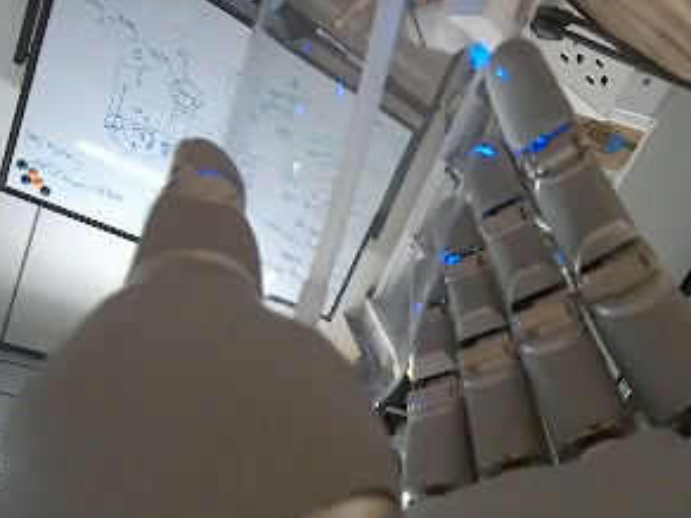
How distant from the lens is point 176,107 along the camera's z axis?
1868 millimetres

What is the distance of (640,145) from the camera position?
134.6cm

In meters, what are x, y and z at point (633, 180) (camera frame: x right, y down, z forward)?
(0.782, -0.193, 1.373)

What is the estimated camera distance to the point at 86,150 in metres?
1.86

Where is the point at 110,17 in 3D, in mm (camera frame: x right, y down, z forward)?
(-673, -634, 1752)

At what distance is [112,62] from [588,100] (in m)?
1.68

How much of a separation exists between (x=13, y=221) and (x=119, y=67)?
734 millimetres

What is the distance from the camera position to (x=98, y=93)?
1.81 meters

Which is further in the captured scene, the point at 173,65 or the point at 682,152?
the point at 173,65

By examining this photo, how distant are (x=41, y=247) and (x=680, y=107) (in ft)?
7.22

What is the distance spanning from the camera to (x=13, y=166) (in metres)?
1.84

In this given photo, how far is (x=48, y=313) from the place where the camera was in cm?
225.2

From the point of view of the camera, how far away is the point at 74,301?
225.5 centimetres

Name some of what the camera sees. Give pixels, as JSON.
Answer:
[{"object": "dispenser bottle", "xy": [358, 100]}]

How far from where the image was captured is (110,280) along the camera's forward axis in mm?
2257

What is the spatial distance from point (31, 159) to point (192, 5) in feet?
2.20
